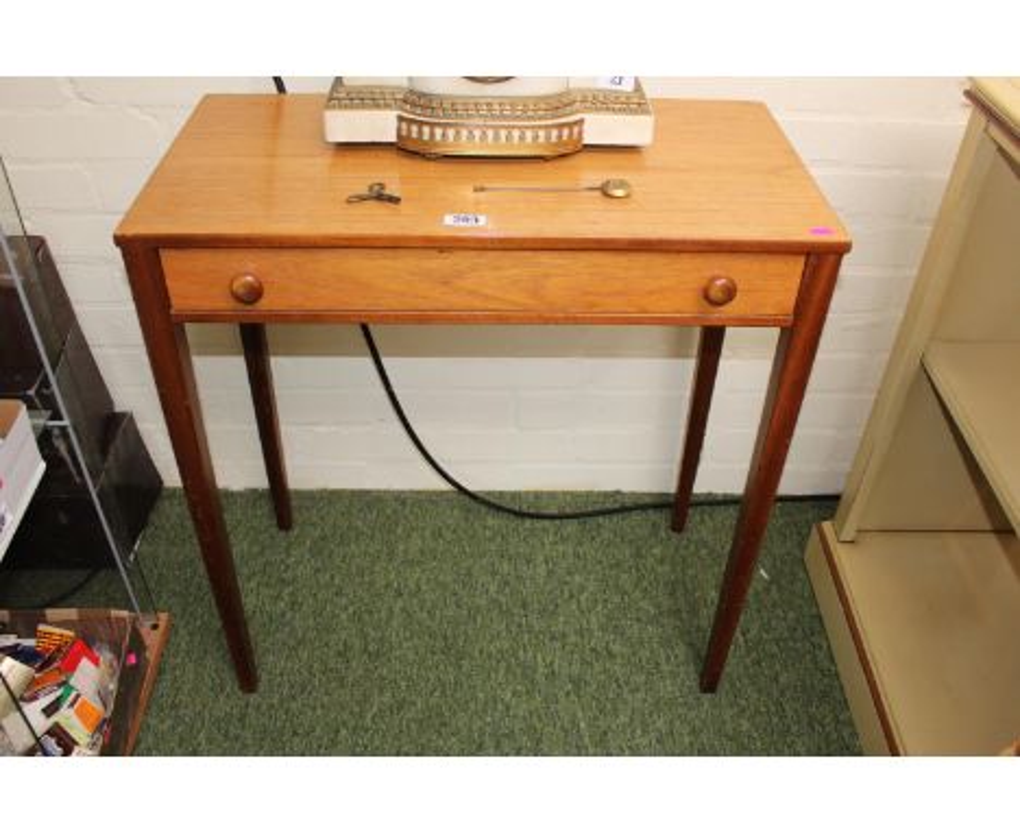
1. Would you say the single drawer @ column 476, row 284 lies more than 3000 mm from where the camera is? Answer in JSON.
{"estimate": false}
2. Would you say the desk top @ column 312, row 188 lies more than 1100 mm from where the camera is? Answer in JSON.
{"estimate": true}
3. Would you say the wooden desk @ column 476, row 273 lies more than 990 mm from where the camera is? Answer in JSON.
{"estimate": true}
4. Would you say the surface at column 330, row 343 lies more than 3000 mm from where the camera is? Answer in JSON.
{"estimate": false}
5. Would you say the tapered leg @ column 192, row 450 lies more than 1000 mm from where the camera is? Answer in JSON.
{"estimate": true}
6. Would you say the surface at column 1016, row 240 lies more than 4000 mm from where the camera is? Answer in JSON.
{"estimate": false}
